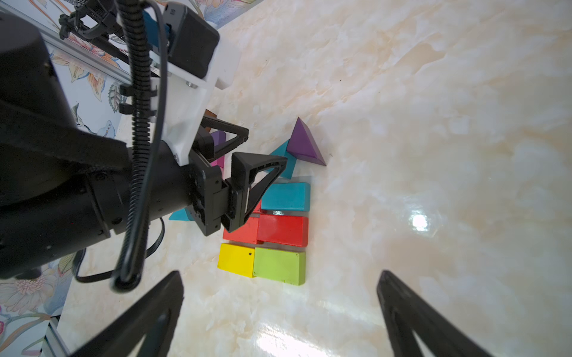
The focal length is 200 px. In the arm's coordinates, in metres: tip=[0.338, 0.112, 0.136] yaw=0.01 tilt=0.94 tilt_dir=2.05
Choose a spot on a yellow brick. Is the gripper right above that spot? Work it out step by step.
Yellow brick: at (235, 257)
Spot straight below the gripper: (347, 266)
Gap right in the picture ≈ -0.136 m
Gap up in the picture ≈ 0.004 m
Picture right, in the arm's axes = (cos(yaw), sin(yaw)) = (cos(0.01), sin(0.01)) = (1.000, 0.010)
Picture up, in the arm's axes = (-sin(yaw), cos(yaw)) = (-0.010, 1.000)
Move = gap right × picture right + gap up × picture up = -0.136 × (1.000, 0.010) + 0.004 × (-0.010, 1.000) = (-0.136, 0.003) m
Goal = tip + move = (0.338, 0.112) + (-0.136, 0.003) = (0.202, 0.115) m
Length of the move = √((-0.136)² + 0.003²) = 0.136 m
Lined up (within 0.02 m)? 0.136 ≥ 0.02, so no
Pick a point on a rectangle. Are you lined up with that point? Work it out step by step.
Rectangle: at (283, 229)
Spot straight below the gripper: (347, 266)
Gap right in the picture ≈ -0.065 m
Gap up in the picture ≈ 0.034 m
Picture right, in the arm's axes = (cos(yaw), sin(yaw)) = (cos(0.01), sin(0.01)) = (1.000, 0.010)
Picture up, in the arm's axes = (-sin(yaw), cos(yaw)) = (-0.010, 1.000)
Move = gap right × picture right + gap up × picture up = -0.065 × (1.000, 0.010) + 0.034 × (-0.010, 1.000) = (-0.065, 0.033) m
Goal = tip + move = (0.338, 0.112) + (-0.065, 0.033) = (0.273, 0.145) m
Length of the move = √((-0.065)² + 0.033²) = 0.073 m
Lined up (within 0.02 m)? 0.073 ≥ 0.02, so no
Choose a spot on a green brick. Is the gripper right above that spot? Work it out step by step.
Green brick: at (281, 265)
Spot straight below the gripper: (347, 266)
Gap right in the picture ≈ -0.069 m
Gap up in the picture ≈ -0.001 m
Picture right, in the arm's axes = (cos(yaw), sin(yaw)) = (cos(0.01), sin(0.01)) = (1.000, 0.010)
Picture up, in the arm's axes = (-sin(yaw), cos(yaw)) = (-0.010, 1.000)
Move = gap right × picture right + gap up × picture up = -0.069 × (1.000, 0.010) + (-0.001) × (-0.010, 1.000) = (-0.069, -0.002) m
Goal = tip + move = (0.338, 0.112) + (-0.069, -0.002) = (0.269, 0.110) m
Length of the move = √((-0.069)² + (-0.002)²) = 0.069 m
Lined up (within 0.02 m)? 0.069 ≥ 0.02, so no
